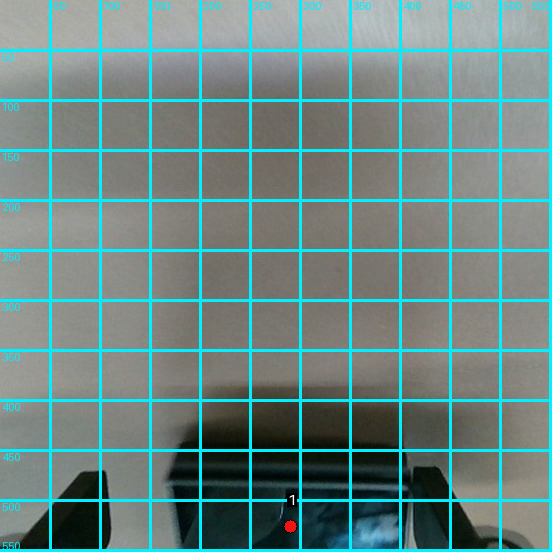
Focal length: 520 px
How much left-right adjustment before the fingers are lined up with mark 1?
9 millimeters to the right
